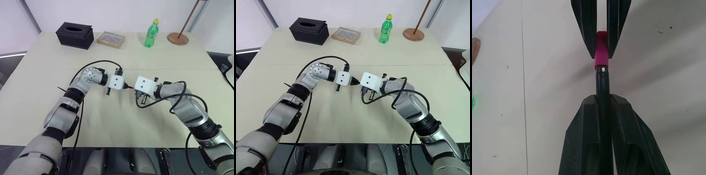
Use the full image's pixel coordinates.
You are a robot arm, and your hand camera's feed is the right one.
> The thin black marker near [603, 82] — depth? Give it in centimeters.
9.7
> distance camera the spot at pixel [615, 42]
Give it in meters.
0.101
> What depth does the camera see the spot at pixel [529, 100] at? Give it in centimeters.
23.9
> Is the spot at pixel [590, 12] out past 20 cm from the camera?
No.
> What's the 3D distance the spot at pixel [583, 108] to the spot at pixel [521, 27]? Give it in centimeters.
34.1
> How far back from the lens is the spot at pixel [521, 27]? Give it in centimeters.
33.7
